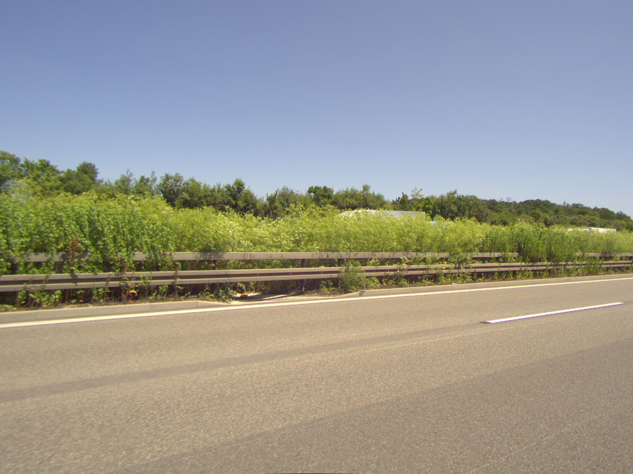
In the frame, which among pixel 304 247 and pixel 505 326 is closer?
pixel 505 326

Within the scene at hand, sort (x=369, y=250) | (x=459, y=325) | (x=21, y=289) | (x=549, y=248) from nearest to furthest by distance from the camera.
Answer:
(x=459, y=325), (x=21, y=289), (x=369, y=250), (x=549, y=248)

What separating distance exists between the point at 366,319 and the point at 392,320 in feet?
1.64

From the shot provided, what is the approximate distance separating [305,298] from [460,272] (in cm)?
731

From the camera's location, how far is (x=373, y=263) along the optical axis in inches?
485

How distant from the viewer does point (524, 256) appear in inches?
663

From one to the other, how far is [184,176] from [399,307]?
30.3m

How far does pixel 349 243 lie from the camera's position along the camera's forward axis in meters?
12.2

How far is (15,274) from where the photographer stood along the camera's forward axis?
24.6 feet

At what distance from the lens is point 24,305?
7.48 meters

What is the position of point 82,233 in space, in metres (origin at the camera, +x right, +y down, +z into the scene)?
(-4.99, -0.07, 8.25)

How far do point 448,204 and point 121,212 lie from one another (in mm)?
48906

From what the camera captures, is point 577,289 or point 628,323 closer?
point 628,323

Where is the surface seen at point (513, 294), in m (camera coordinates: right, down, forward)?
(5.88, 1.65, 11.67)

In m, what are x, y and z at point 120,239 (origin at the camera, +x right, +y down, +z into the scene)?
(-4.38, 0.05, 8.68)

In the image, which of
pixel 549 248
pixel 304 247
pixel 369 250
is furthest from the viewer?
pixel 549 248

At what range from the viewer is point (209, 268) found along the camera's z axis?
31.2 feet

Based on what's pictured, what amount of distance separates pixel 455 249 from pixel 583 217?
77004 mm

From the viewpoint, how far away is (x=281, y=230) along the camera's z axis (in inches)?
458

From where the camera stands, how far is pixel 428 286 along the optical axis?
509 inches

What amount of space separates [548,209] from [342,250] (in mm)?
73320

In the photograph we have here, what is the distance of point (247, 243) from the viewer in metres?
11.2
